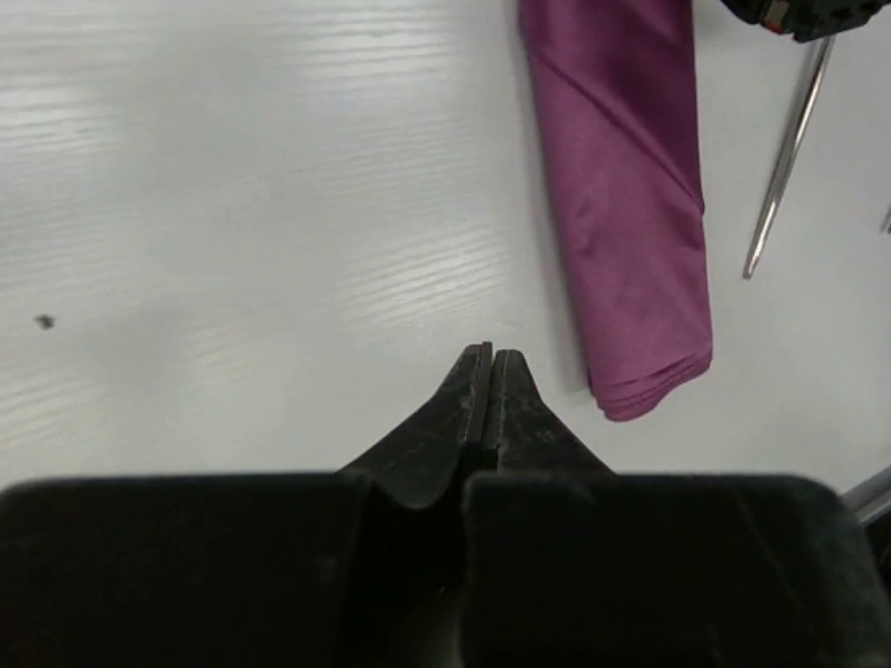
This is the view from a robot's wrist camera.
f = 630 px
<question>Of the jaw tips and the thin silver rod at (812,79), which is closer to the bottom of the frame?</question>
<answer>The jaw tips</answer>
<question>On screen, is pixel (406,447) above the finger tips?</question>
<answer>No</answer>
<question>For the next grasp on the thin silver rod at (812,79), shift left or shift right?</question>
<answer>Right</answer>
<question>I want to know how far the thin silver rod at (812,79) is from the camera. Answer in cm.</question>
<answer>35.4 cm</answer>
